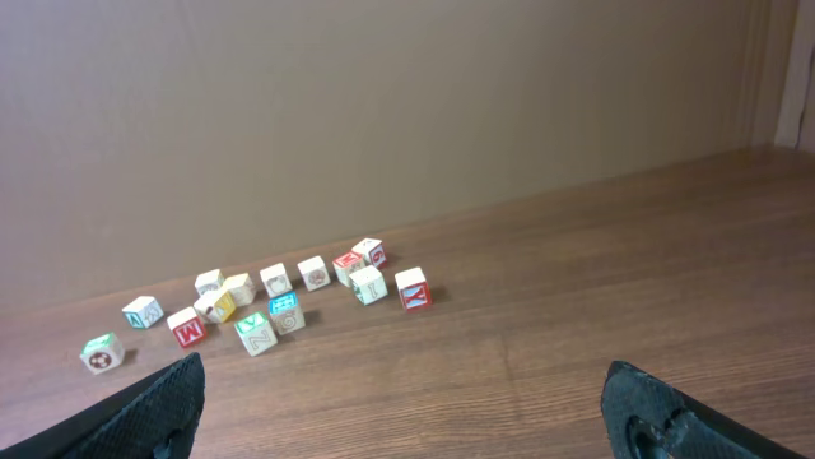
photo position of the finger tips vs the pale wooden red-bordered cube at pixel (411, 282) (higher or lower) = lower
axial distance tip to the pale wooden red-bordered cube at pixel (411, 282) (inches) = 11.8
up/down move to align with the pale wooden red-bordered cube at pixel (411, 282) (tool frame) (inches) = down 6.3
